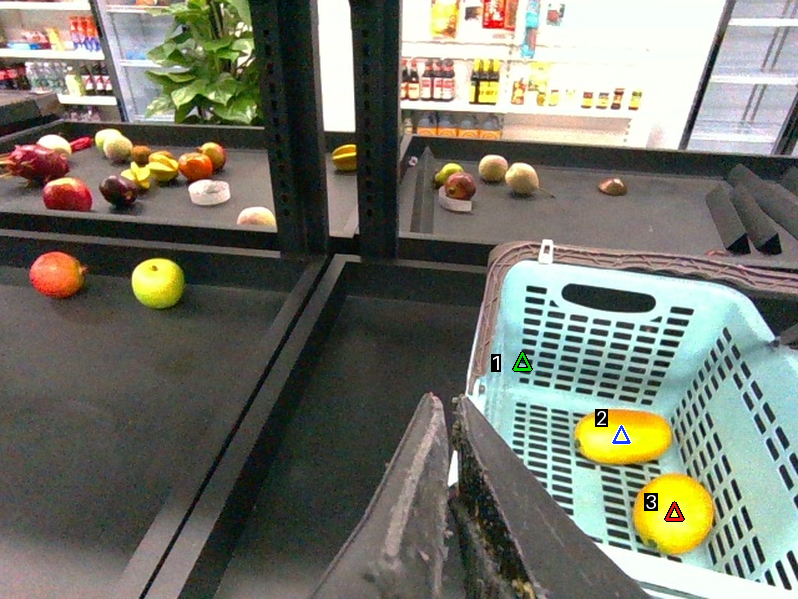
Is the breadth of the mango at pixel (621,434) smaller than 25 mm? no
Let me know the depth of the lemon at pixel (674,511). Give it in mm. 468 mm
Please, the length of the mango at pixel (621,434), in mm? 106 mm
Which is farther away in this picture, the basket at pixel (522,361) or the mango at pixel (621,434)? the basket
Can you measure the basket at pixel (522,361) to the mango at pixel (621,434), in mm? 151 mm
